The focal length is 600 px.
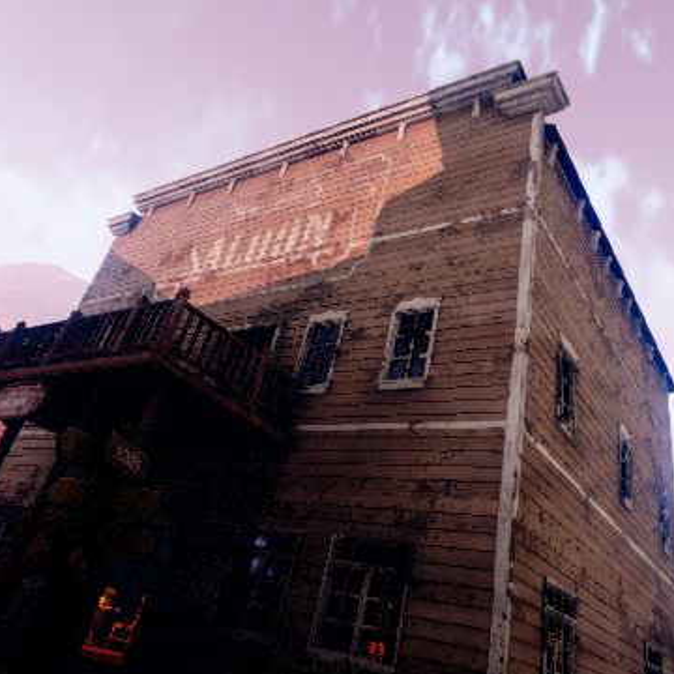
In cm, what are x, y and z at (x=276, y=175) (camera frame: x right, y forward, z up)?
(-159, 1590, 444)

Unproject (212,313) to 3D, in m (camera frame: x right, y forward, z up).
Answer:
(-2.83, 14.23, 0.64)

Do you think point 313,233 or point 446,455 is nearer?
point 446,455

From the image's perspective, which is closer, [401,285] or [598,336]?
[401,285]

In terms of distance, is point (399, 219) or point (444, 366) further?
point (399, 219)

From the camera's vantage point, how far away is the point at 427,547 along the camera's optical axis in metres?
8.38

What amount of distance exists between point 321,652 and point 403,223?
7.44m

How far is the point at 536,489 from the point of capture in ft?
28.6

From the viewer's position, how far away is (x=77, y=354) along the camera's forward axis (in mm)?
10077

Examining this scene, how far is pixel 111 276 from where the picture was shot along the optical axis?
18.4 m

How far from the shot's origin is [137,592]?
19.5 meters

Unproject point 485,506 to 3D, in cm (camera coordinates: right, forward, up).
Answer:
(201, 813, -219)

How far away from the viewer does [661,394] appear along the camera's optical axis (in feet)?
59.3

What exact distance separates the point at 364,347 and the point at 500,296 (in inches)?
104

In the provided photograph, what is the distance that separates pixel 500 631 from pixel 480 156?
8295 millimetres

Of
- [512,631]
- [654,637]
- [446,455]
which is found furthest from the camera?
[654,637]

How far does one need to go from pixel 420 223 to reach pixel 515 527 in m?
6.00

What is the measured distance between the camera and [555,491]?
936cm

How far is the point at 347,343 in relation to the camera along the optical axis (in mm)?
11159

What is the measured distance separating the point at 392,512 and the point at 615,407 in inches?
268

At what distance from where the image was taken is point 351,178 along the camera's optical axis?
1377cm

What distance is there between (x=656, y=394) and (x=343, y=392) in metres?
11.5

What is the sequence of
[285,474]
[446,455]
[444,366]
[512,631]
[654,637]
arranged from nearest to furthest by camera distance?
[512,631]
[446,455]
[444,366]
[285,474]
[654,637]
